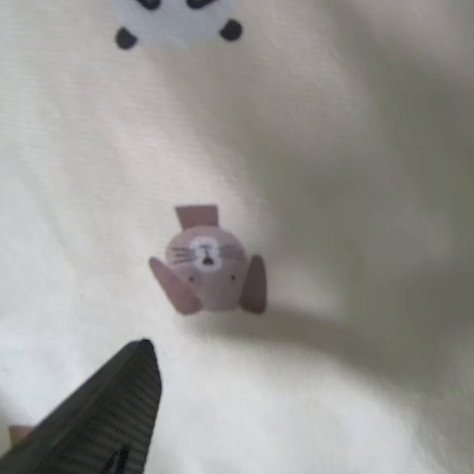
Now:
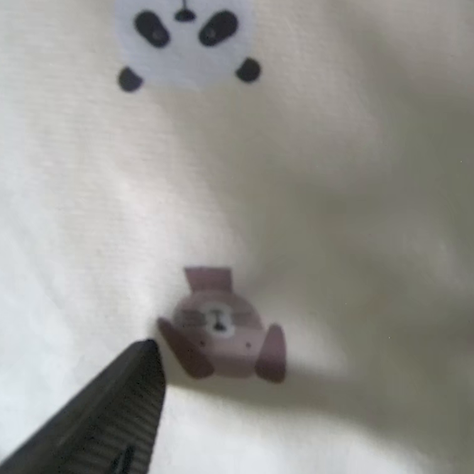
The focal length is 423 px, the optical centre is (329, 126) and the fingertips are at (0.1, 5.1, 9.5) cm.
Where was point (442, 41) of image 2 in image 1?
[403, 3]
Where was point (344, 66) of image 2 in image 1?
[317, 26]
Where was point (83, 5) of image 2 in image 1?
out of view
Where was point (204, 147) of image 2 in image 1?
[192, 98]
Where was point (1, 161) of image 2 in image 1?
[11, 117]
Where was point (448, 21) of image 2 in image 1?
out of view
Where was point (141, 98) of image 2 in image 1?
[136, 55]
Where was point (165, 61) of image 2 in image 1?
[156, 22]
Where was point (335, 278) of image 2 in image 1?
[314, 216]
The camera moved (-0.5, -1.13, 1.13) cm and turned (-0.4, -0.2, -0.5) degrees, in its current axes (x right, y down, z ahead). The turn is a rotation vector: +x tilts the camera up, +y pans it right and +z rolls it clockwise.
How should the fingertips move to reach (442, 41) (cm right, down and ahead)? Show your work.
Match in image 1: (403, 3)
Lens distortion: small
With the camera's turn undone = (403, 3) rotated by (0.4, 0.2, 0.5) degrees = (406, 0)
Shift in y = 0 − 41 = -41 px
Pixels from centre = 0 − 126 = -126 px
Depth = (focal length × move down − pixels from centre × move ahead) ÷ shift = (423 × (-1.13) − (-126) × 1.13) ÷ (-41) = (-477.99 − (-142.38)) ÷ (-41) = -335.61 ÷ (-41) = 8.2 cm
Right of the camera = (x − centre x) × depth ÷ focal length = (442 − 329) × 8.2 ÷ 423 = 2.2 cm
Down from the camera = (y − centre y) × depth ÷ focal length = (41 − 126) × 8.2 ÷ 423 = -1.6 cm
From the fingertips = (right, down, depth) − fingertips = (2.2, -1.6, 8.2) − (0.1, 5.1, 9.5) = (2.1, -6.7, -1.3) cm
Is that point where the fingertips would close? no
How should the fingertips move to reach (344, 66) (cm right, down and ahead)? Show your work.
Match in image 1: (317, 26)
Lens distortion: small
With the camera's turn undone = (317, 26) rotated by (0.4, 0.2, 0.5) degrees = (319, 23)
Shift in y = 23 − 66 = -43 px
Pixels from centre = 23 − 126 = -103 px
Depth = (focal length × move down − pixels from centre × move ahead) ÷ shift = (423 × (-1.13) − (-103) × 1.13) ÷ (-43) = (-477.99 − (-116.39)) ÷ (-43) = -361.6 ÷ (-43) = 8.4 cm
Right of the camera = (x − centre x) × depth ÷ focal length = (344 − 329) × 8.4 ÷ 423 = 0.3 cm
Down from the camera = (y − centre y) × depth ÷ focal length = (66 − 126) × 8.4 ÷ 423 = -1.2 cm
From the fingertips = (right, down, depth) − fingertips = (0.3, -1.2, 8.4) − (0.1, 5.1, 9.5) = (0.2, -6.3, -1.1) cm
Is that point where the fingertips would close? no
